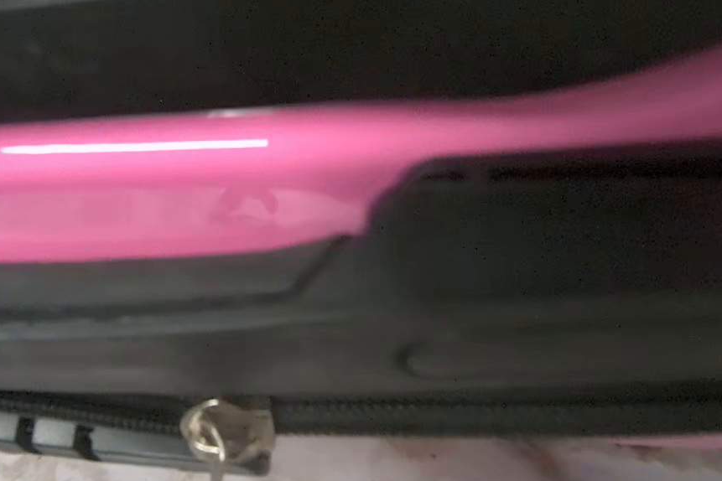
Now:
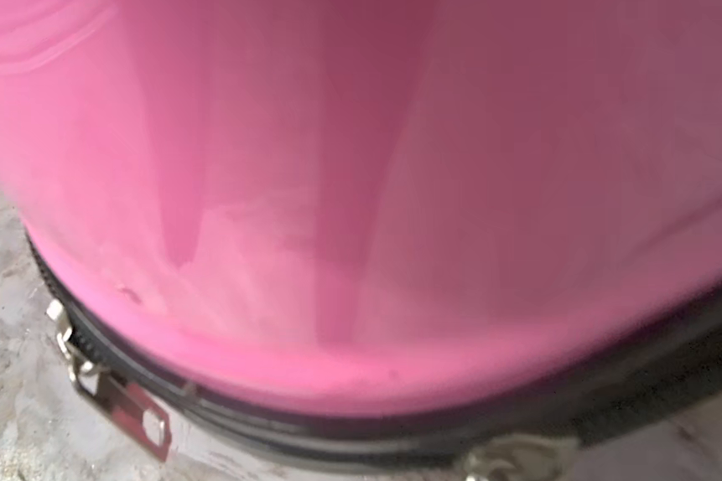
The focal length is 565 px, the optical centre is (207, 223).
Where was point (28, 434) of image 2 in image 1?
out of view
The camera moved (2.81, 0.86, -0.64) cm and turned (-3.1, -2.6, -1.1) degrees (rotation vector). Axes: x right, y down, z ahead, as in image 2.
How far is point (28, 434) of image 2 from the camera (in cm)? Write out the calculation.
In image 1: out of view, so can't triangulate
Estimated depth ≈ 22.2 cm
